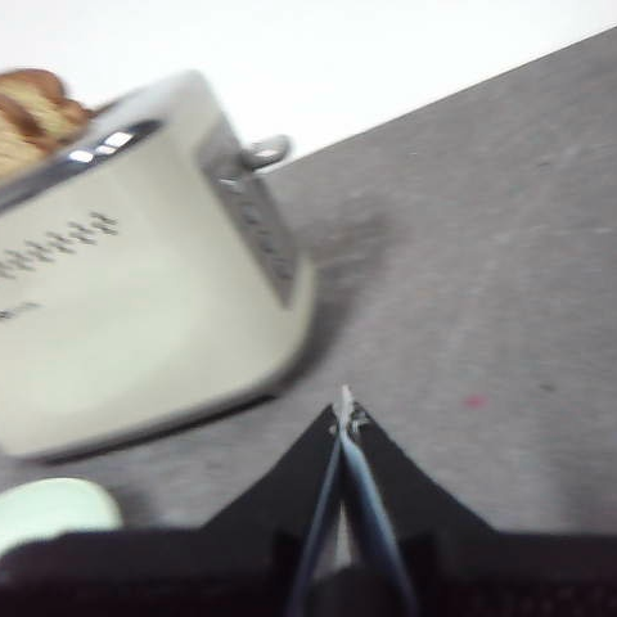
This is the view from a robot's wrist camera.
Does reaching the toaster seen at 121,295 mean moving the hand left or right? That's left.
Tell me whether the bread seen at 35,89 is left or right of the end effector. I'm going with left.
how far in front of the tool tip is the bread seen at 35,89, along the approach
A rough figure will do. Something like 25cm.
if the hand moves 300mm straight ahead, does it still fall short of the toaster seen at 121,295 no
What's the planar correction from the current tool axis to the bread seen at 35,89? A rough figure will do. The alignment correction needed for the bread seen at 35,89 in the end effector's frame is 18cm to the left and 7cm up.
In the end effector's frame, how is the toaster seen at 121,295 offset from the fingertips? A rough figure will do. It's 12cm to the left, 4cm down and 18cm forward.
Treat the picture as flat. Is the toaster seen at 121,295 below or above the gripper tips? The toaster seen at 121,295 appears above the gripper tips in the picture.
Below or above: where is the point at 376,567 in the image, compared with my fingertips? In the image, the point at 376,567 is below the fingertips.
